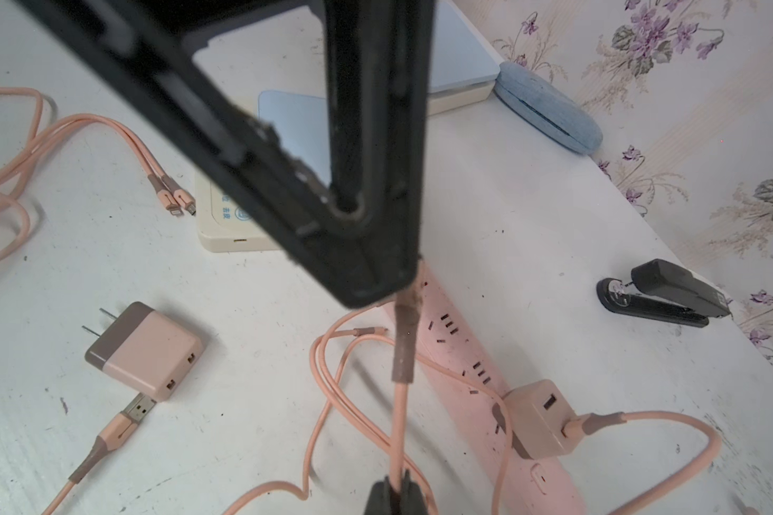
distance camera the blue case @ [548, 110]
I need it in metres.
0.439 m
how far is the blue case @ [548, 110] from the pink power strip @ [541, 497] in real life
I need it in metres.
0.406 m
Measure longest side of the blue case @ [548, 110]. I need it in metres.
0.151 m
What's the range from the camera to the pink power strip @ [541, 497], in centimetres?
24.5 cm
